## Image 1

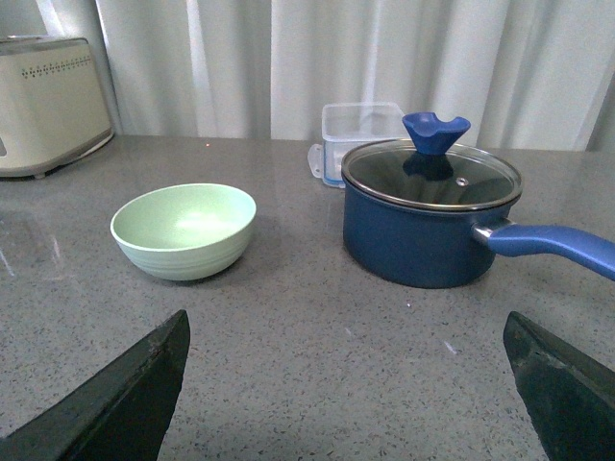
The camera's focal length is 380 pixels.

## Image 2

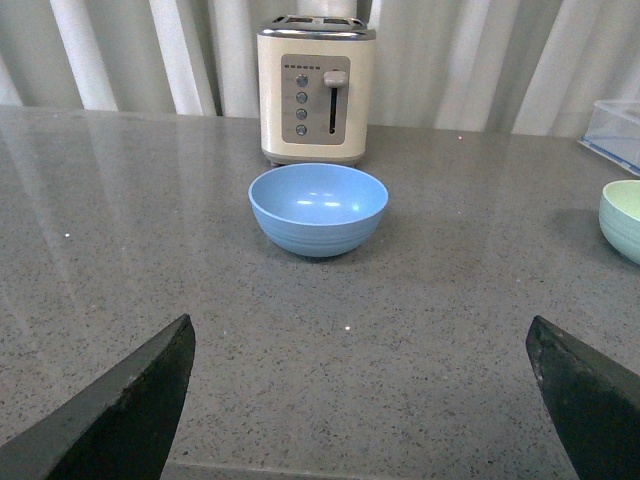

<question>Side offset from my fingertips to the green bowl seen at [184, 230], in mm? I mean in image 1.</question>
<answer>Left 145mm</answer>
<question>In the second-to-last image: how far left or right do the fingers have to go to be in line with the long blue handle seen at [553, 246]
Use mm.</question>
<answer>Right 159mm</answer>
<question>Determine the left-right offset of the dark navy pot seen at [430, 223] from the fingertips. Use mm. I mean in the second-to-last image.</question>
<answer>Right 91mm</answer>
